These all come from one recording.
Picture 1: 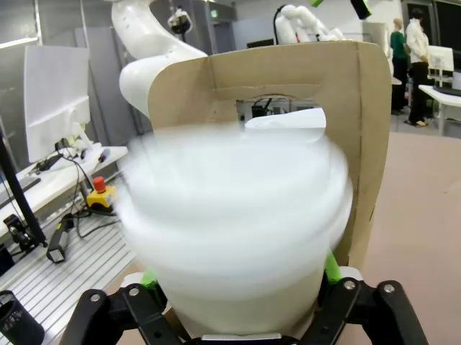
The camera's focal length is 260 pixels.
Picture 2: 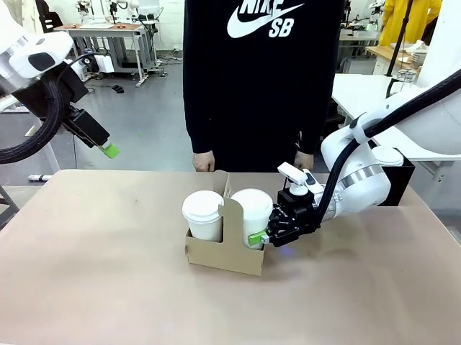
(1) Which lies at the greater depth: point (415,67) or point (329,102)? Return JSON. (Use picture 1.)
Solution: {"estimate": "point (415,67)"}
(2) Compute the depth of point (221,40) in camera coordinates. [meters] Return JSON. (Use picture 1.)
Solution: {"estimate_m": 5.44}
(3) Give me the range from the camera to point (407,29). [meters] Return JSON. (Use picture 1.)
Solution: {"estimate_m": 2.67}
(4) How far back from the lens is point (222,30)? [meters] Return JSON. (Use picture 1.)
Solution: {"estimate_m": 5.43}
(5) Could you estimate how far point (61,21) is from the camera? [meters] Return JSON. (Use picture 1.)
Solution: {"estimate_m": 2.29}
